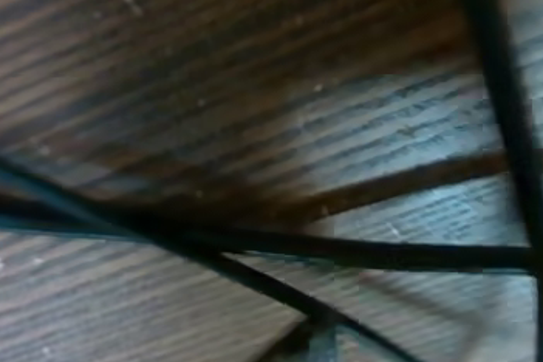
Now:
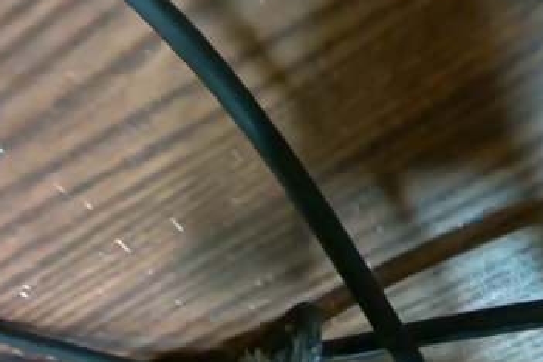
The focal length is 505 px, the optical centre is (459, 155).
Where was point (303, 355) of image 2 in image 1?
on the gripper
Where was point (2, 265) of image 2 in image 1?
out of view
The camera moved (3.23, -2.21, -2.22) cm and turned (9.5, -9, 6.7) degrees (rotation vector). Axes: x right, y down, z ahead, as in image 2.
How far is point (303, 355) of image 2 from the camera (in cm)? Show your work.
Match in image 1: it moves with the camera, so can't triangulate
Depth by eye ≈ 8.3 cm
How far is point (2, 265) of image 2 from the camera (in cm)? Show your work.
Match in image 1: out of view, so can't triangulate
Depth by eye ≈ 10.3 cm
